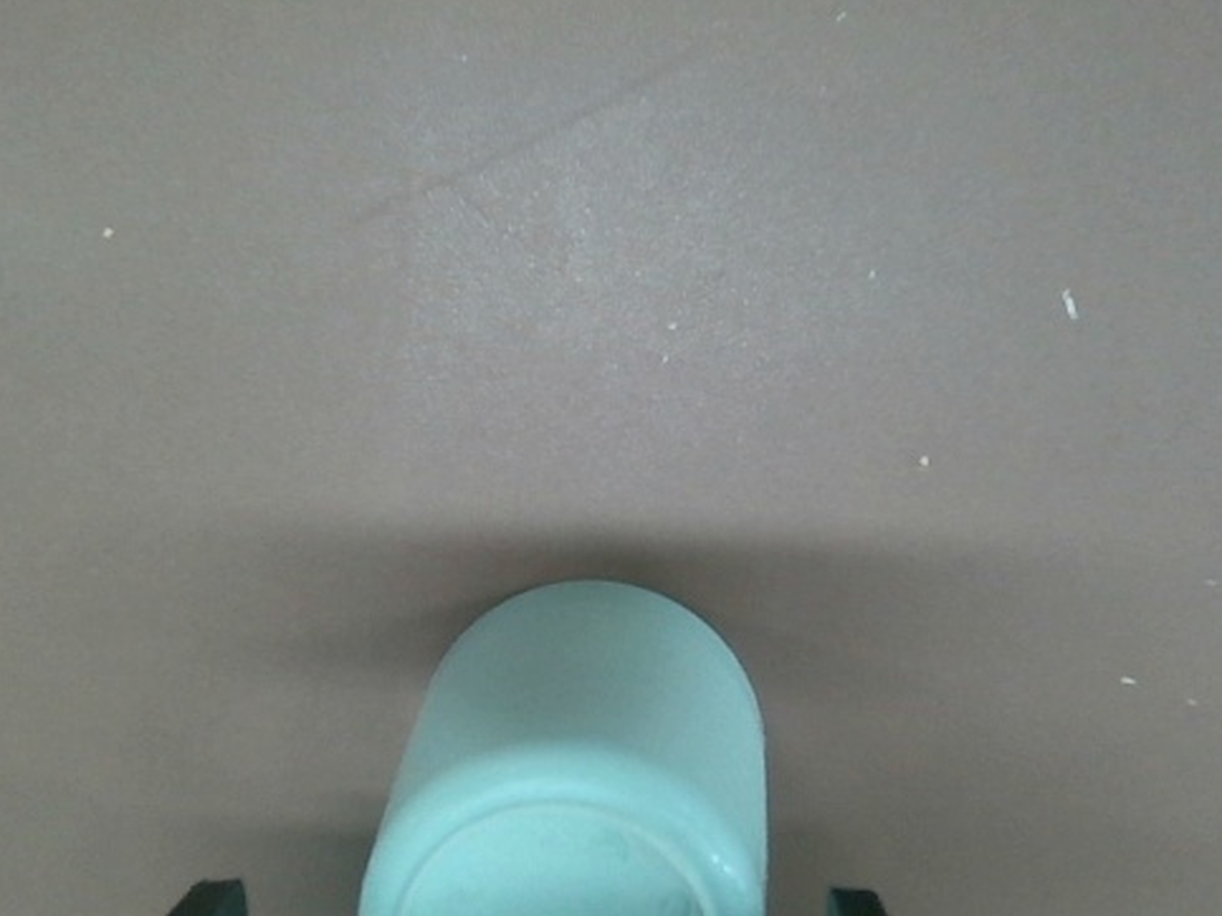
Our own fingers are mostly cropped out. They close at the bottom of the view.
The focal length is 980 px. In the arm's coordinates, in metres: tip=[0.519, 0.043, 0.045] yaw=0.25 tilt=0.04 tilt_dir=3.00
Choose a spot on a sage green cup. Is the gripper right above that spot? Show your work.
Sage green cup: pixel (567, 841)
Where the gripper would land: (546, 911)
Offset right in the image ≈ 0.007 m
Offset up in the image ≈ 0.026 m
Image right, in the arm's axes = (cos(yaw), sin(yaw)) = (cos(0.25), sin(0.25)) = (0.969, 0.247)
Image up, in the arm's axes = (-sin(yaw), cos(yaw)) = (-0.247, 0.969)
Move = offset right × image right + offset up × image up = 0.007 × (0.969, 0.247) + 0.026 × (-0.247, 0.969) = (0.000, 0.027) m
New position = tip + move = (0.519, 0.043) + (0.000, 0.027) = (0.519, 0.070) m
Length of the move = √(0.000² + 0.027²) = 0.027 m
Lined up (within 0.02 m)? 0.027 ≥ 0.02, so no
